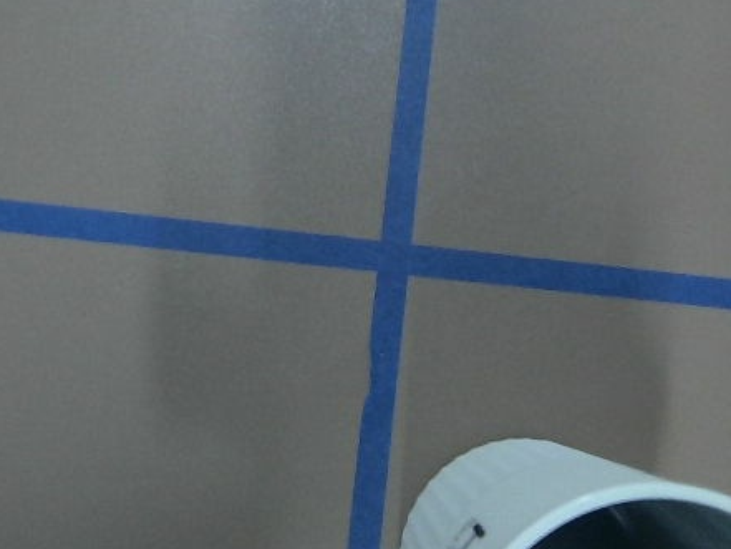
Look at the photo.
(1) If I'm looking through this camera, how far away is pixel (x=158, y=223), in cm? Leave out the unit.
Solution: 23.9
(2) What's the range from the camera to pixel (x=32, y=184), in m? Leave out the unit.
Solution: 0.238
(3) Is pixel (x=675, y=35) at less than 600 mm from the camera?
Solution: Yep.
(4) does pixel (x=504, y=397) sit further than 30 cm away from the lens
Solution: Nope.
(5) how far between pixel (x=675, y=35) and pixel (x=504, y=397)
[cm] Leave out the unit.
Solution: 13.4
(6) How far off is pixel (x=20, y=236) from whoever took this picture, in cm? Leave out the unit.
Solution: 23.6
